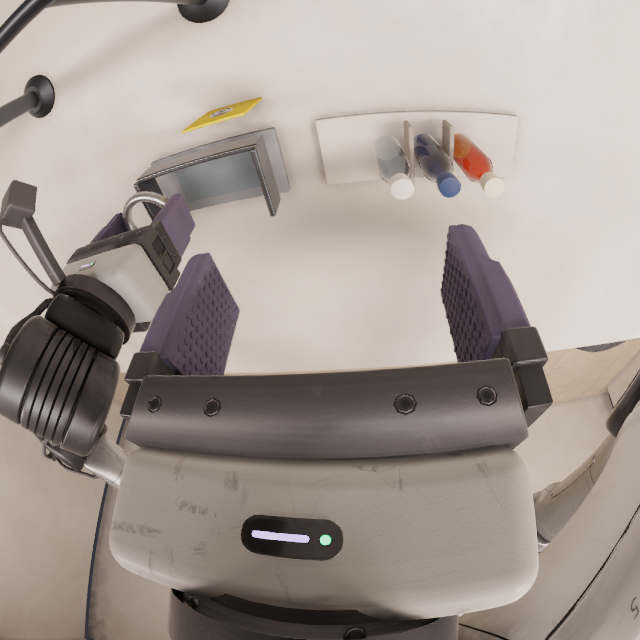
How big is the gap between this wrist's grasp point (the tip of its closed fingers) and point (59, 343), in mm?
163

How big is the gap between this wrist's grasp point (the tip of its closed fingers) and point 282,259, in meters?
0.30

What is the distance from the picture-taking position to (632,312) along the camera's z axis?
43.9cm

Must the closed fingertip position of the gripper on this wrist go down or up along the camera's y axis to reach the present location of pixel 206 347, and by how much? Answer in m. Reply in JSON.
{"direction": "down", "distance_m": 0.031}

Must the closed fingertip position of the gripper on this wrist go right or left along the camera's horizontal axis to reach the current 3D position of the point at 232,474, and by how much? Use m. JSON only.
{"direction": "left", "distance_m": 0.022}

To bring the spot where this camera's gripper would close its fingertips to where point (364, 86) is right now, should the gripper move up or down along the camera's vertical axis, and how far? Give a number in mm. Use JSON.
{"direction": "up", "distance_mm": 199}

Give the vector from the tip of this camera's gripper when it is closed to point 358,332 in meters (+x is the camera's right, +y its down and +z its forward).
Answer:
(0.061, 0.041, 0.402)

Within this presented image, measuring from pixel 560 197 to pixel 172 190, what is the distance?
1.565 ft

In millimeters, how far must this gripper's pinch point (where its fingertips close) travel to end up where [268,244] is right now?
285

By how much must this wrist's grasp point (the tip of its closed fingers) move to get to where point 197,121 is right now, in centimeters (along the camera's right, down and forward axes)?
(-11.3, -15.6, 9.7)

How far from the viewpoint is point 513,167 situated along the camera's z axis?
281 millimetres

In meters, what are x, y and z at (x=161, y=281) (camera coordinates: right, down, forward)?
(-0.118, -0.029, 0.214)

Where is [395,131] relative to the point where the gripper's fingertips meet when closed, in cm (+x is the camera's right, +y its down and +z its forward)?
(6.9, -16.4, 13.4)

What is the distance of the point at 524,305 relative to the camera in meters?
0.45

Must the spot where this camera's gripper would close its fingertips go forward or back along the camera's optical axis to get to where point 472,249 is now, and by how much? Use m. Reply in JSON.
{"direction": "back", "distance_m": 0.034}

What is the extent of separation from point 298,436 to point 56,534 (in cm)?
397.9

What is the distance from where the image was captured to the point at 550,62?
0.580 ft

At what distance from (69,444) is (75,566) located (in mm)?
4108

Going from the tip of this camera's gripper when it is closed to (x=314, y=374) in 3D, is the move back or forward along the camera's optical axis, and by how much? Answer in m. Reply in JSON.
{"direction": "back", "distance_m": 0.060}

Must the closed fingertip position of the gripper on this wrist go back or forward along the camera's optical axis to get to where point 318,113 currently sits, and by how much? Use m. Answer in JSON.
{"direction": "forward", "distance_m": 0.133}
